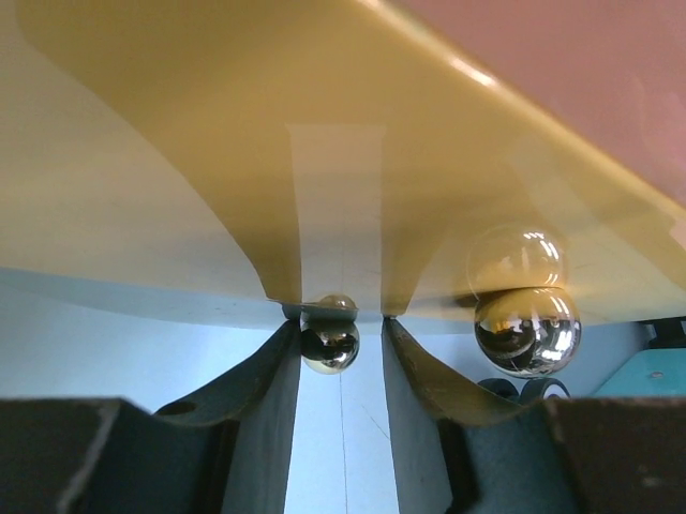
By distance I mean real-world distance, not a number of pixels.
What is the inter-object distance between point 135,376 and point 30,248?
0.323 ft

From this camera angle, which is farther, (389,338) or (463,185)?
(389,338)

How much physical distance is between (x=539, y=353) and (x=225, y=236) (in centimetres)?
7.0

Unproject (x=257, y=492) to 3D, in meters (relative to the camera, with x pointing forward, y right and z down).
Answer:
(0.076, -0.016, 0.042)

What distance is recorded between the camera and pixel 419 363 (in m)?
0.10

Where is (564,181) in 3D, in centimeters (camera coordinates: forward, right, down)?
(6.0, 3.1, -1.1)

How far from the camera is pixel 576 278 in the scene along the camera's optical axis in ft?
0.32

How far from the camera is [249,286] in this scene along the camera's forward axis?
0.10 m

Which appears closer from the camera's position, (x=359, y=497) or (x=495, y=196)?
(x=495, y=196)

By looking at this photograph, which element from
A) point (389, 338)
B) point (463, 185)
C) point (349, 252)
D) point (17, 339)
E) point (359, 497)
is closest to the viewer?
point (463, 185)

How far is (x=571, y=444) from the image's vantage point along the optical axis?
0.03 metres

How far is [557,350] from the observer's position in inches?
3.57

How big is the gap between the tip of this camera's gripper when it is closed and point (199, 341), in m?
0.07

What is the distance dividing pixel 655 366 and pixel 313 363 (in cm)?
41.3

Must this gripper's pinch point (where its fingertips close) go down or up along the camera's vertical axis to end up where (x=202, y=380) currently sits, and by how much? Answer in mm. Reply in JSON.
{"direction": "down", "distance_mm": 34}

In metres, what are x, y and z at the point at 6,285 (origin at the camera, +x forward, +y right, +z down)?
(0.146, -0.119, 0.009)

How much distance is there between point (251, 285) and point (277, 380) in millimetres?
25

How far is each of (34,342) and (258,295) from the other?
0.315 feet

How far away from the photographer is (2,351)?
0.467 feet

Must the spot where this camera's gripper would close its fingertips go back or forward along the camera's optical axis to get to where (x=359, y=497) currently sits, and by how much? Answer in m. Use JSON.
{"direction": "forward", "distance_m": 0.066}

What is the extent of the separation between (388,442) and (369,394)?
3.0 centimetres

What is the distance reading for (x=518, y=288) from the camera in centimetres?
9.9

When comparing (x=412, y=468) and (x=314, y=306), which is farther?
(x=314, y=306)

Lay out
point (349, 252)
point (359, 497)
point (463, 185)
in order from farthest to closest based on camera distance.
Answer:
point (359, 497)
point (349, 252)
point (463, 185)

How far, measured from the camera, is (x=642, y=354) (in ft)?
1.42

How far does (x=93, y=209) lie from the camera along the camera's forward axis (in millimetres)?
67

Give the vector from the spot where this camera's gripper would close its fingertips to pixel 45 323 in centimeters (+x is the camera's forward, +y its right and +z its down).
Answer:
(0.1, -10.8, 0.5)
